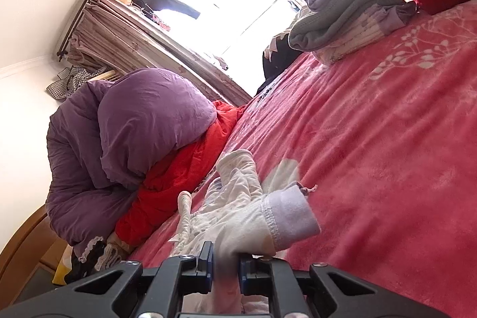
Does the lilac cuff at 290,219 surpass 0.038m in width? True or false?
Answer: false
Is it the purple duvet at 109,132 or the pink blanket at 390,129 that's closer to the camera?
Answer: That's the pink blanket.
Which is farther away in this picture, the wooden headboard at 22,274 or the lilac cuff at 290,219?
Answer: That would be the wooden headboard.
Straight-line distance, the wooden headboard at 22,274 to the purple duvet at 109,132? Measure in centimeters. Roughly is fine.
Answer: Just about 102cm.
